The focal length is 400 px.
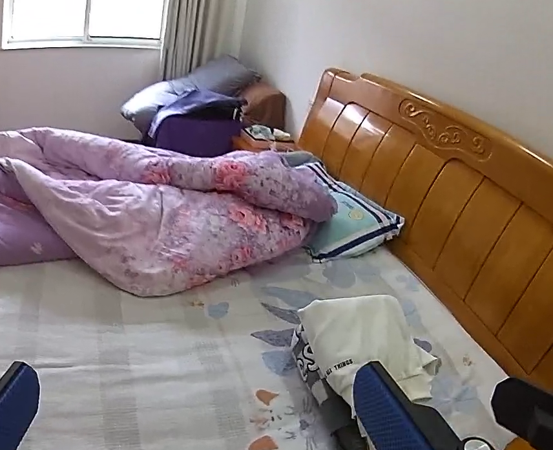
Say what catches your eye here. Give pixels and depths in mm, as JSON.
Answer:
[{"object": "cream-white garment", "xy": [371, 339], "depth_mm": 832}, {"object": "crumpled purple quilt", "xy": [99, 206], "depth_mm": 1072}, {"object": "pillow", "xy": [358, 222], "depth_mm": 1446}, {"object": "bed", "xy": [99, 387], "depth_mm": 699}, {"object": "wooden headboard", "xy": [468, 206], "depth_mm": 1223}]

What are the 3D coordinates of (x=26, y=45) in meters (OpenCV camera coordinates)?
(-1.878, -1.484, 2.440)

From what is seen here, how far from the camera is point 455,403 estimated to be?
89.0cm

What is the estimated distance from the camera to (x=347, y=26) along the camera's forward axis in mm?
1952

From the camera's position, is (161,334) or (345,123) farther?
(345,123)

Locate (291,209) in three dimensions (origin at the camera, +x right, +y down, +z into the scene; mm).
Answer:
(47, -48, 1255)

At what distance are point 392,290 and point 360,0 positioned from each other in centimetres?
149.6

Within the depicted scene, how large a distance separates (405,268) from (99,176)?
118.2cm

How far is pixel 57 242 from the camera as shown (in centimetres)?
101.0

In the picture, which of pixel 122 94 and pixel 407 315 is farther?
pixel 122 94

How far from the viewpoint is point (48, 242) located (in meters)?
0.997

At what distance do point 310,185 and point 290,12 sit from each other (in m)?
1.774

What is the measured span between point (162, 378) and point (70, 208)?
0.584 metres

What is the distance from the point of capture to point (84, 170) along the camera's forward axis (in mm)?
1368

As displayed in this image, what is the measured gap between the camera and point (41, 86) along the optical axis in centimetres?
264.0

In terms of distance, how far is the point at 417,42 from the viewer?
1531mm

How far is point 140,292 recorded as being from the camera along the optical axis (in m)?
0.980

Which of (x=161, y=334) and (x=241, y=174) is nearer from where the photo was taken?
(x=161, y=334)
